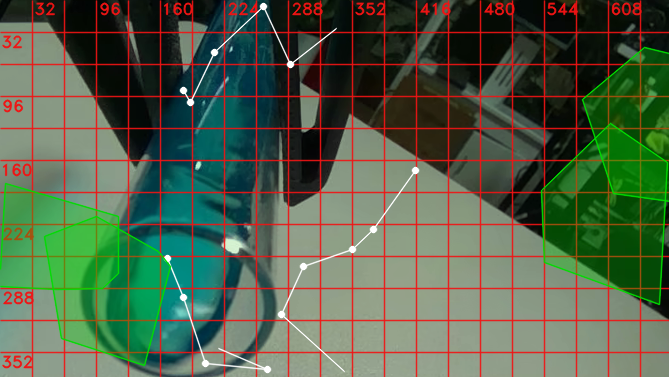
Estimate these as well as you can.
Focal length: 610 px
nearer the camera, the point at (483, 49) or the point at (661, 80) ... The point at (661, 80)
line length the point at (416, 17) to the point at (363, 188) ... 2.8 metres
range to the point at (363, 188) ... 0.4 metres
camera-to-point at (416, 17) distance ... 3.0 metres
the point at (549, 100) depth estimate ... 2.8 metres
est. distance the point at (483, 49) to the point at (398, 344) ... 2.8 metres
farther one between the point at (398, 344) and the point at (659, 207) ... The point at (659, 207)
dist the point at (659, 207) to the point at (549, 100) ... 0.6 metres
